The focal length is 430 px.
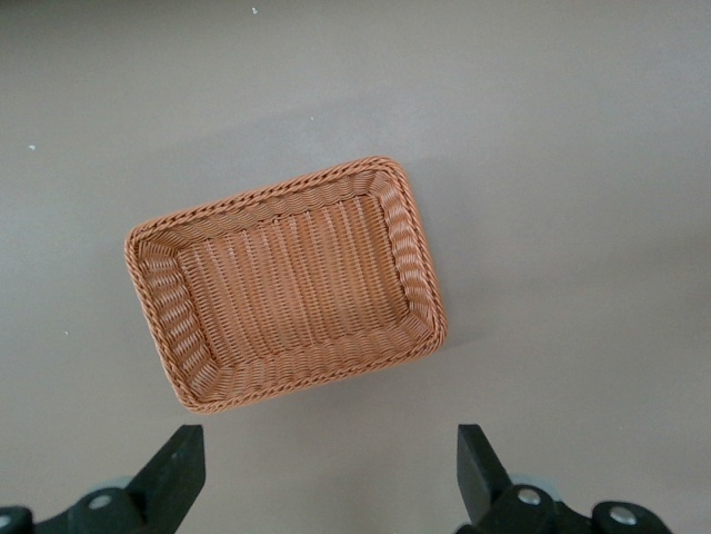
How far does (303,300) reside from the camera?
0.564 m

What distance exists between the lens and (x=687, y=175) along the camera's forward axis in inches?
21.67

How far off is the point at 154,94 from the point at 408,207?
13.62 inches

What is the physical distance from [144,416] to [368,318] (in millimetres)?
336

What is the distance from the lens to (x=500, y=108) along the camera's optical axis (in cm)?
53.8

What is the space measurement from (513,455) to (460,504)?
10.3 centimetres

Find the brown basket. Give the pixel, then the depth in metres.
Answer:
(267, 196), 0.492 metres

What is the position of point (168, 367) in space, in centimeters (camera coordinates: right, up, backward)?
(-23.0, -11.5, -51.7)

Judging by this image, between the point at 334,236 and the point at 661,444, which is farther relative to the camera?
the point at 661,444

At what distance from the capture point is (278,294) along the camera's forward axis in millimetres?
563

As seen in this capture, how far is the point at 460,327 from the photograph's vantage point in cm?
57.5

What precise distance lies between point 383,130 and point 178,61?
268 millimetres

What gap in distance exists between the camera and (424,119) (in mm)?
539

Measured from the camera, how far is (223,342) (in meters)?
0.570

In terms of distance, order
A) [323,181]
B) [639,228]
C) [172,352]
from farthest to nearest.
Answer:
[639,228], [172,352], [323,181]

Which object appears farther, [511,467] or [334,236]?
[511,467]

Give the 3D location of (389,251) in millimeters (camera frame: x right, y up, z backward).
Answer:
(39, 26, -557)

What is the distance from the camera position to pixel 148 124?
0.537 metres
